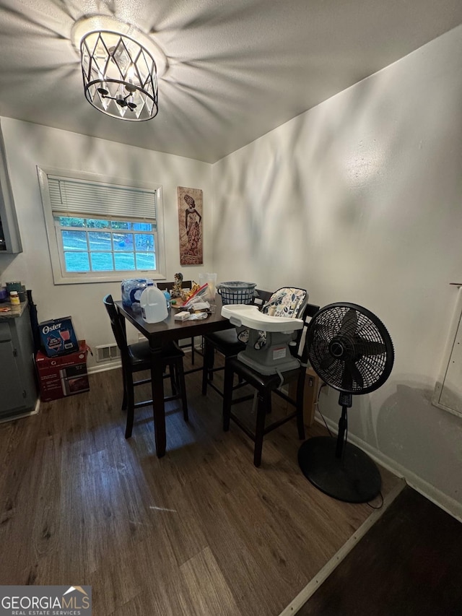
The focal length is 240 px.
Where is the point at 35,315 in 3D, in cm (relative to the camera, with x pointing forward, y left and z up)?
(224, 184, -7)

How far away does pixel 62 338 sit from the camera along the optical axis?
221 cm

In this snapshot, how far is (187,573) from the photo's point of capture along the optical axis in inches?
40.7

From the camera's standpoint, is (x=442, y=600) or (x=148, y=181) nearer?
(x=442, y=600)

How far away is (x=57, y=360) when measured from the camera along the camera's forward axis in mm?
2143

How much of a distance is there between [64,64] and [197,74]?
0.77m

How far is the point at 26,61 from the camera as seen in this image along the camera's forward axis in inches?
53.9

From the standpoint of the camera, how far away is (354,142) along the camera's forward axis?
159cm

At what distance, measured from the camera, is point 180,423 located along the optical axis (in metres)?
1.92

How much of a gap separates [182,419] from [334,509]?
119 cm

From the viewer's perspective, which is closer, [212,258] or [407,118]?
[407,118]

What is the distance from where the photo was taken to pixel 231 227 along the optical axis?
2877 mm

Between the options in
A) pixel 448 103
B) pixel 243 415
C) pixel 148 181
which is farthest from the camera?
pixel 148 181

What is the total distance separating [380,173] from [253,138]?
1409mm

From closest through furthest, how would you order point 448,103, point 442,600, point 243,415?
point 442,600 → point 448,103 → point 243,415

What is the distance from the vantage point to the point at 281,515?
1.27 m

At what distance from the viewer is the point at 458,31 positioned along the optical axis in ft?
3.74

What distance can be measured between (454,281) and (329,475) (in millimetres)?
1313

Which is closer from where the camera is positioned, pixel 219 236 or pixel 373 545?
pixel 373 545

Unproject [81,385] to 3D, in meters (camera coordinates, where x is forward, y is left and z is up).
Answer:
(2.28, 1.43, -0.74)

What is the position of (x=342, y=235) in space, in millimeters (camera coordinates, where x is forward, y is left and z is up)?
(1725, -808, 528)

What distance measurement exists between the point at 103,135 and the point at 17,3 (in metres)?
1.36

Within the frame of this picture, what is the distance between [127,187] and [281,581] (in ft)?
10.7
